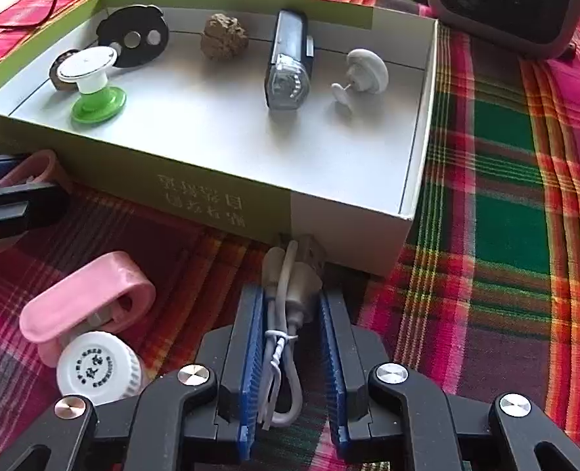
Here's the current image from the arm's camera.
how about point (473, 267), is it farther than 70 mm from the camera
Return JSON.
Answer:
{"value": true}
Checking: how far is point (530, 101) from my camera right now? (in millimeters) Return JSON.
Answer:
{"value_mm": 211}
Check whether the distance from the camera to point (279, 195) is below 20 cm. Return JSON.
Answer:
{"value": true}
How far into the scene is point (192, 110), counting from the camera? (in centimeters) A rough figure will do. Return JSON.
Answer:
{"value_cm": 20}
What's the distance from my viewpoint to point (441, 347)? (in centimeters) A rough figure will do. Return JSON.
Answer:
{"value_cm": 13}
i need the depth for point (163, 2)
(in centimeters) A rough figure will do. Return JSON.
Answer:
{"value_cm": 24}
